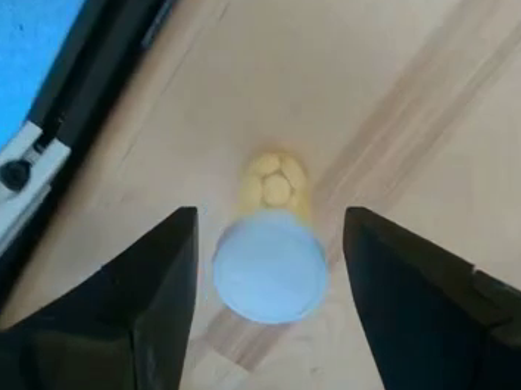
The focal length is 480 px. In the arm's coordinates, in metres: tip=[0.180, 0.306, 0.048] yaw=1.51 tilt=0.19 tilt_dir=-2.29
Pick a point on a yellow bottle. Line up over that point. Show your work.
Yellow bottle: pixel (270, 262)
Spot straight below the gripper: (276, 228)
Offset right in the picture ≈ -0.001 m
Offset up in the picture ≈ -0.007 m
Picture right, in the arm's axes = (cos(yaw), sin(yaw)) = (cos(1.51), sin(1.51)) = (0.061, 0.998)
Picture up, in the arm's axes = (-sin(yaw), cos(yaw)) = (-0.998, 0.061)
Move = offset right × picture right + offset up × picture up = -0.001 × (0.061, 0.998) + (-0.007) × (-0.998, 0.061) = (0.007, -0.001) m
New position = tip + move = (0.180, 0.306) + (0.007, -0.001) = (0.187, 0.305) m
Length of the move = √(0.007² + (-0.001)²) = 0.007 m
Already lined up (within 0.02 m)? 0.007 < 0.02, so yes
